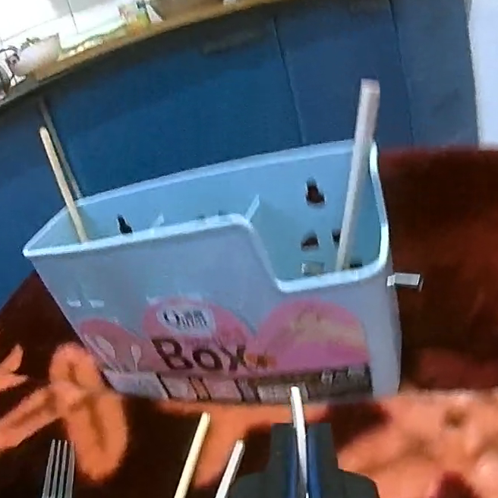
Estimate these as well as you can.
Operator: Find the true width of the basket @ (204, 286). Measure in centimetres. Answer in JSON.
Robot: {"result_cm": 12.9}
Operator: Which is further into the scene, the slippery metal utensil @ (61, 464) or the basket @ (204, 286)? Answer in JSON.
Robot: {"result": "slippery metal utensil"}
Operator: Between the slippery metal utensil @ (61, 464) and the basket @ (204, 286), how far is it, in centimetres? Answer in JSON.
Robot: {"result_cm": 14.3}
